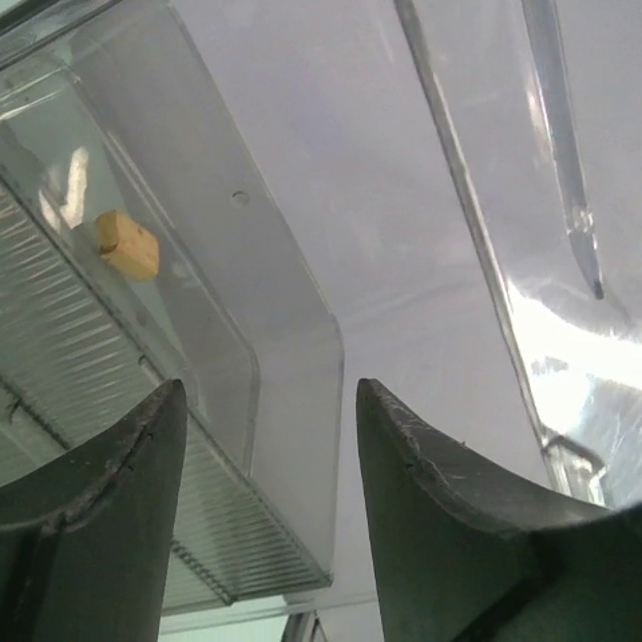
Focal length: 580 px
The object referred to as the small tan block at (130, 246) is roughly 0.036 m long.
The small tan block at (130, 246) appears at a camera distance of 0.265 m.
